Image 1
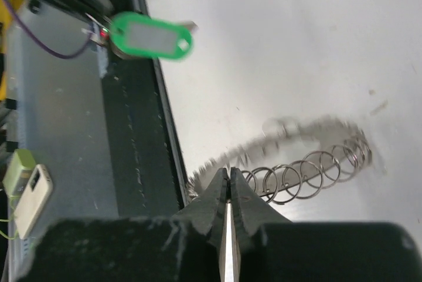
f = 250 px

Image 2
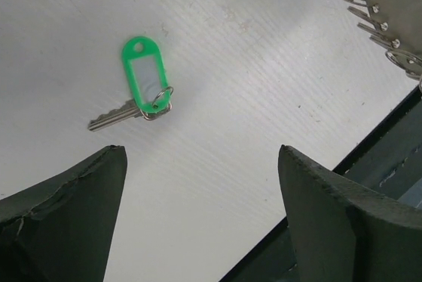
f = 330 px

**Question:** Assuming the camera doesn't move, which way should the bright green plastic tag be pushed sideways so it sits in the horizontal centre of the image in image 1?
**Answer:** right

